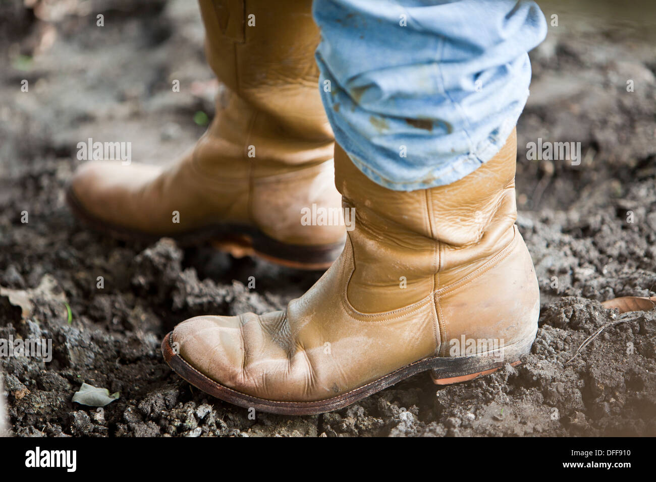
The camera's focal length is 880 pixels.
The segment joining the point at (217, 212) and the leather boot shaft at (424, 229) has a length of thirty-two centimetres.
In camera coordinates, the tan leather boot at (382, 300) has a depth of sixty-five centimetres.
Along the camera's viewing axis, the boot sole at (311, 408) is sixty-eight centimetres out.
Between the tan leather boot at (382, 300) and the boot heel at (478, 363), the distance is nine centimetres.
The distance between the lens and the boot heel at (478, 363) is sixty-eight centimetres.
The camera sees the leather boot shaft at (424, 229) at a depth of sixty-one centimetres.
